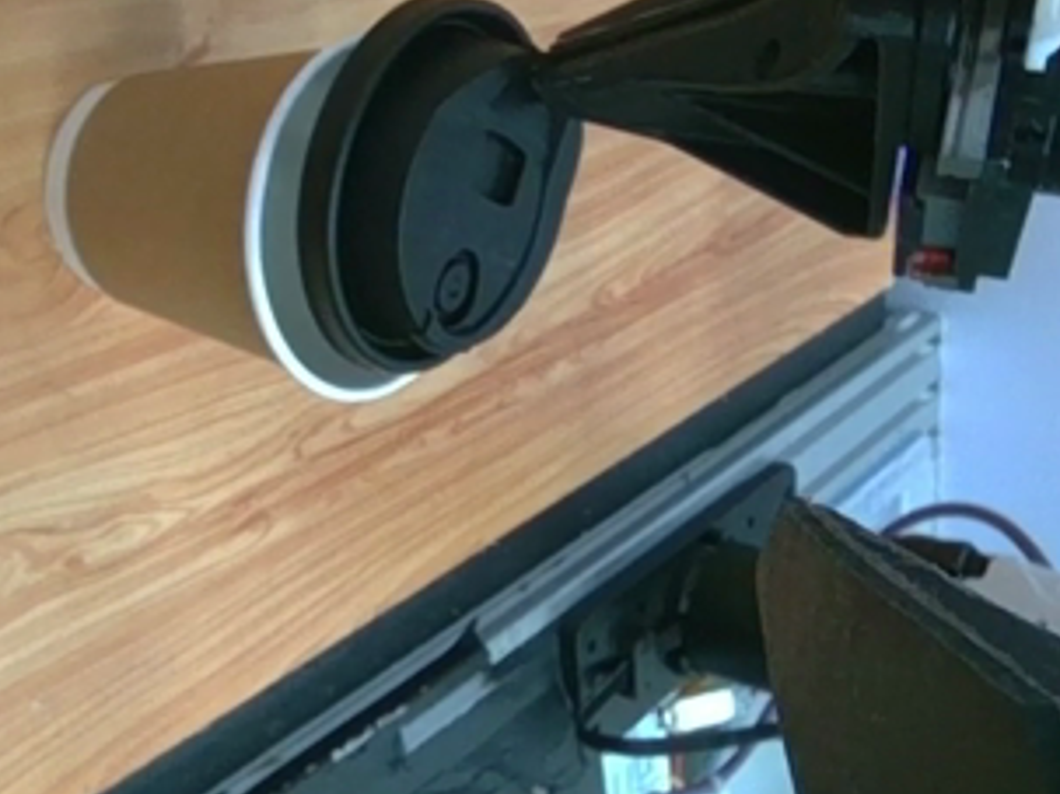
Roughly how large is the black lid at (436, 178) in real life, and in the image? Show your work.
Real size ~ 8.8 cm
Edges: (385, 369), (485, 1)
Size in pixels = sqrt((485 - 385)**2 + (369 - 1)**2) = 381 px
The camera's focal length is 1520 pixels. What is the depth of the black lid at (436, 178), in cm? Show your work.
Depth = focal length * real size / size in pixels = 1520 * 8.8 / 381 = 35.1 cm
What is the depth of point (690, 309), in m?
0.683
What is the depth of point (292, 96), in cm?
33.6
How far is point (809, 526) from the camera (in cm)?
13.3
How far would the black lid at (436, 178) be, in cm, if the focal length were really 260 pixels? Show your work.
Depth = focal length * real size / size in pixels = 260 * 8.8 / 381 = 6.0 cm
